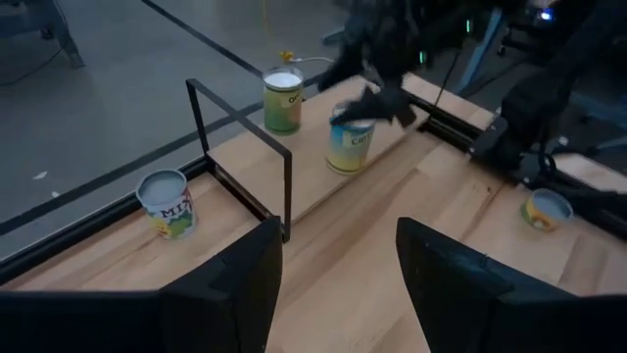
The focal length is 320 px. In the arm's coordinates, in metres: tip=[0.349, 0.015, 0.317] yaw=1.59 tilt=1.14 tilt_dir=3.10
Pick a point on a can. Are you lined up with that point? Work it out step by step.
Can: at (162, 192)
Going straight down, the gripper lands: below the picture
Error right in the picture ≈ -0.189 m
Error up in the picture ≈ 0.224 m
Picture right, in the arm's axes = (cos(yaw), sin(yaw)) = (cos(1.59), sin(1.59)) = (-0.019, 1.000)
Picture up, in the arm's axes = (-sin(yaw), cos(yaw)) = (-1.000, -0.019)
Move = error right · picture right + error up · picture up = -0.189 · (-0.019, 1.000) + 0.224 · (-1.000, -0.019) = (-0.220, -0.193) m
Target = tip + move = (0.349, 0.015) + (-0.220, -0.193) = (0.129, -0.178) m
Length of the move = √((-0.220)² + (-0.193)²) = 0.293 m
Lined up (within 0.02 m)? 0.293 ≥ 0.02, so no
